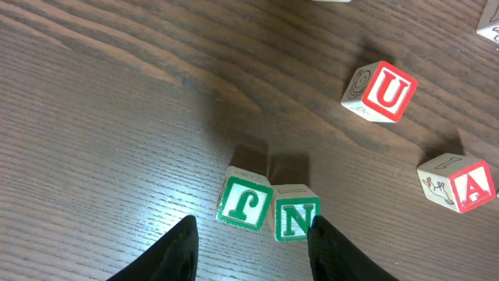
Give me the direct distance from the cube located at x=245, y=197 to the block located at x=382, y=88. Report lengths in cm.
11.1
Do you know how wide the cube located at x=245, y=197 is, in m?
0.031
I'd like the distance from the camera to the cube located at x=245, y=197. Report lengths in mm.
157
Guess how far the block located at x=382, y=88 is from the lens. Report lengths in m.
0.160
